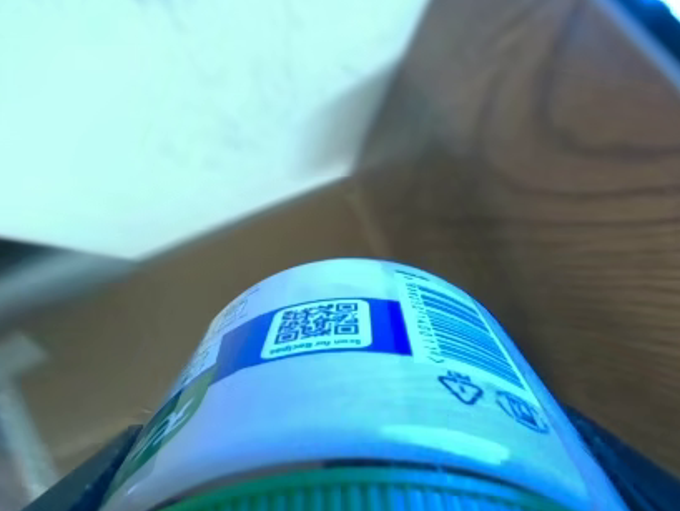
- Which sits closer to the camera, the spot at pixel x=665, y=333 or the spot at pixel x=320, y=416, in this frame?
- the spot at pixel x=320, y=416
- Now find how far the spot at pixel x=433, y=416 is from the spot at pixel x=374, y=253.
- 76.7 cm
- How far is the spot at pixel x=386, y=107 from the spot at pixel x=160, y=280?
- 49.2 cm
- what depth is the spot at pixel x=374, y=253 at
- 82.6 cm
